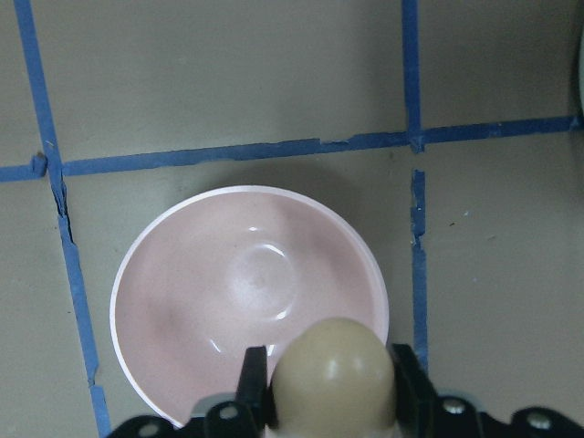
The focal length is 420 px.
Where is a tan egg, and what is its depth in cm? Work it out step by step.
Pixel: (333, 385)
Edge pixels: (272, 377), (393, 377)
Size in pixels = 393 - 272 = 121 px
True size ~ 3.9 cm
Depth = focal length * true size / size in pixels = 420 * 3.9 / 121 = 13.5 cm
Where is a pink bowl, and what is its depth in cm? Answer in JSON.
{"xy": [240, 266], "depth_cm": 28.2}
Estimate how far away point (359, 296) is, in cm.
24.9
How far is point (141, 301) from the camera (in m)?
0.245
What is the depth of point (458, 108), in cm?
27.2
